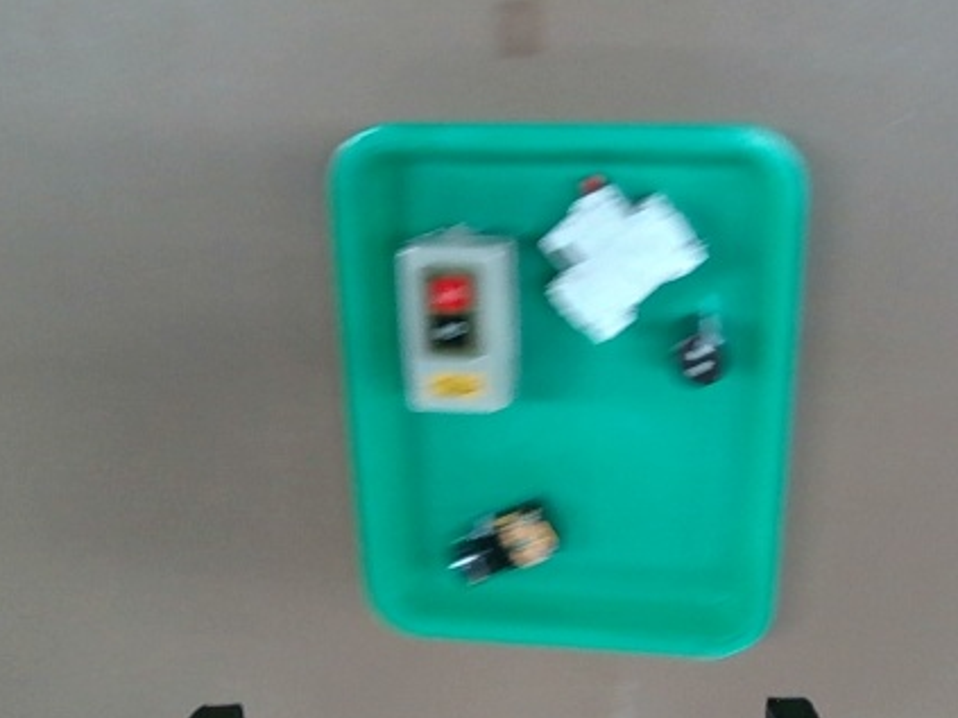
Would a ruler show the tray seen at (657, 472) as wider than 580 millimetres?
nope

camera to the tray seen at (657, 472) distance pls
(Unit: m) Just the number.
0.558

